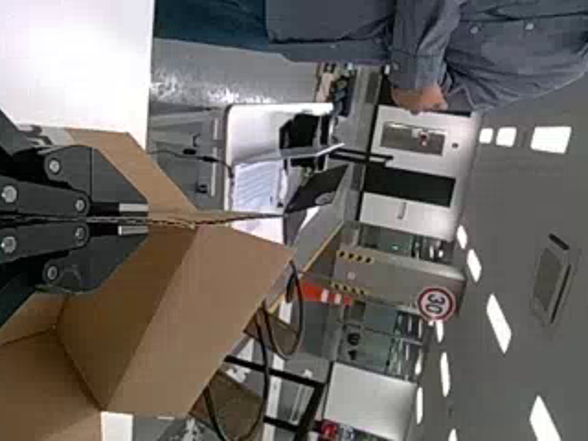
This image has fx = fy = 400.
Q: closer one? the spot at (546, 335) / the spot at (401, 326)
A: the spot at (546, 335)
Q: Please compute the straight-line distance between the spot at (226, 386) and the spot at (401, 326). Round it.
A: roughly 886 cm
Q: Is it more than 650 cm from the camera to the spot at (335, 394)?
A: yes
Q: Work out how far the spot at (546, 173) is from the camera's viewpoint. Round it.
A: roughly 447 cm
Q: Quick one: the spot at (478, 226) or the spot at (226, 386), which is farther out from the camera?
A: the spot at (478, 226)
